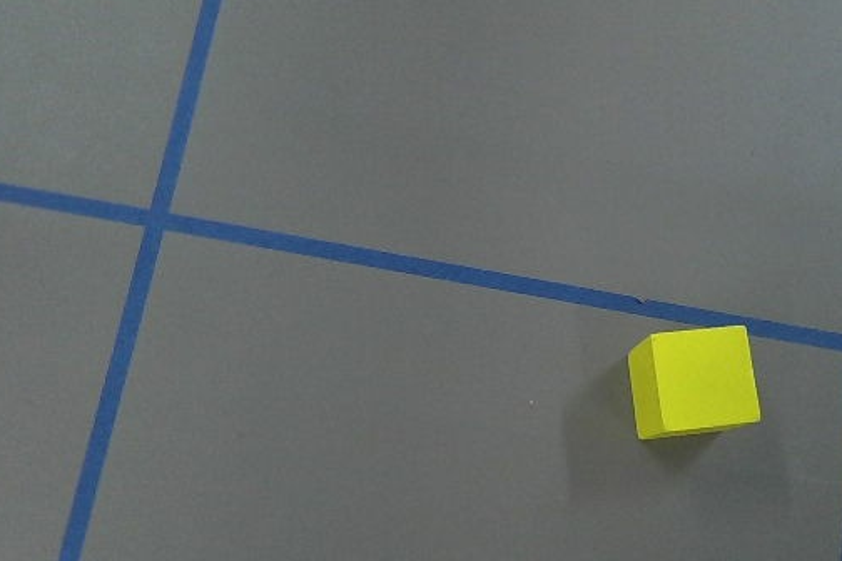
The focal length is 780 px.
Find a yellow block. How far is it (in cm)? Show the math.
Location: (692, 374)
Edges: (631, 388), (752, 373)
Span in pixels = √((752 − 631)² + (388 − 373)²) = 122 px
Physical span ≈ 6.3 cm
Depth = focal length × physical span / span in pixels = 780 × 6.3 / 122 = 40.3 cm
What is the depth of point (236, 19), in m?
0.44
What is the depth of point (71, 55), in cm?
42.7
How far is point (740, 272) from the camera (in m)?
0.44
